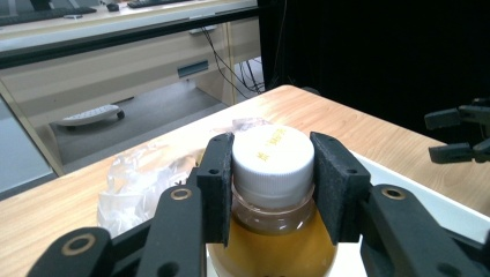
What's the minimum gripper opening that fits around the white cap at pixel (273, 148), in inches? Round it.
Roughly 1 inch.
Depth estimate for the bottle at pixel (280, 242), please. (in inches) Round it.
Close to 3 inches.
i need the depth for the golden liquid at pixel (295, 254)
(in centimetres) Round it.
Its depth is about 8 centimetres.
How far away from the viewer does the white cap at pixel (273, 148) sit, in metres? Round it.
Depth: 0.09 metres.
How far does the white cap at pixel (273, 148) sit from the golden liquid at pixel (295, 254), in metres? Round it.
Roughly 0.04 metres in a straight line.
